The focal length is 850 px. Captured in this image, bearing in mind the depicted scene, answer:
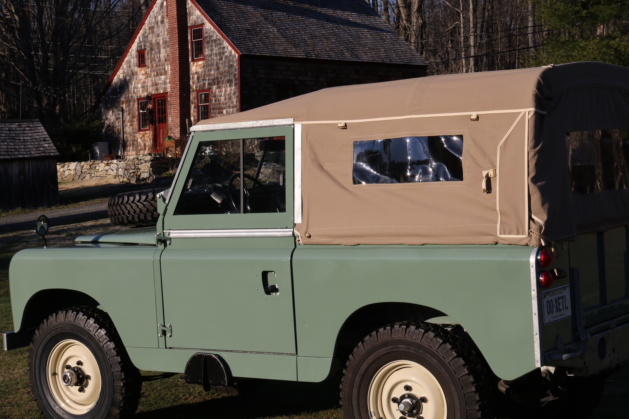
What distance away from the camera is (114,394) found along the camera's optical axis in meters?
6.04

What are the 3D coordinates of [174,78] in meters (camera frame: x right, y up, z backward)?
(-6.13, 5.73, -36.87)

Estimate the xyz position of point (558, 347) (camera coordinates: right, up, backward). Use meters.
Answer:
(1.35, -0.77, -4.71)

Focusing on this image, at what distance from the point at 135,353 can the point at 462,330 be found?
2397 mm

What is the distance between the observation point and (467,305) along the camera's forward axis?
15.7ft

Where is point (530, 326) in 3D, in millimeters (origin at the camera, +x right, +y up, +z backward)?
(1162, -629, -4578)

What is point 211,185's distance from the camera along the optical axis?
5.96m

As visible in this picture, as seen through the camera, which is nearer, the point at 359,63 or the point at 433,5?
the point at 359,63

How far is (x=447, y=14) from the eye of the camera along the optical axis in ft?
204

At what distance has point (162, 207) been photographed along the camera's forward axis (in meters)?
6.10

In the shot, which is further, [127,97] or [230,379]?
[127,97]

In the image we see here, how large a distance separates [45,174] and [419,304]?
106 ft

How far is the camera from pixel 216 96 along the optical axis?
3529 cm

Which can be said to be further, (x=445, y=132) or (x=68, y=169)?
(x=68, y=169)

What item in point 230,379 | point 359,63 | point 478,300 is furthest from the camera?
point 359,63

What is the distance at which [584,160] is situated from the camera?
17.7 ft

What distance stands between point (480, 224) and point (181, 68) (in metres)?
33.0

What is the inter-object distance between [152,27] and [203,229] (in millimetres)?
34399

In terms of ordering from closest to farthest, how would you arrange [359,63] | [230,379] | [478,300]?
1. [478,300]
2. [230,379]
3. [359,63]

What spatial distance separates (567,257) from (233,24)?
103 ft

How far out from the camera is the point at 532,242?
467cm

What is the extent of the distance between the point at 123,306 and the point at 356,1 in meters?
35.8

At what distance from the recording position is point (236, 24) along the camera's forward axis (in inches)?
1376
